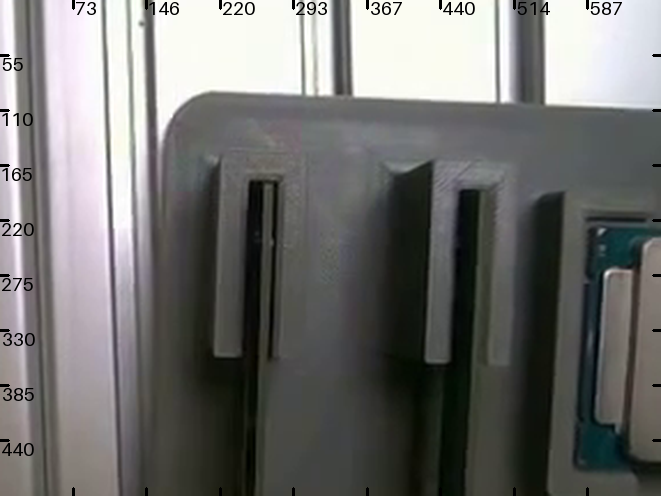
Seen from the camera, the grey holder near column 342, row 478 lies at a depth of 177 mm.
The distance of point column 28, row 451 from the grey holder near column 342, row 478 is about 64 mm.
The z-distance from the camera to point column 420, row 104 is 186 mm.
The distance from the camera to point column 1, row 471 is 174 mm.
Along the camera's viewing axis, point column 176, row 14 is 186 mm out.
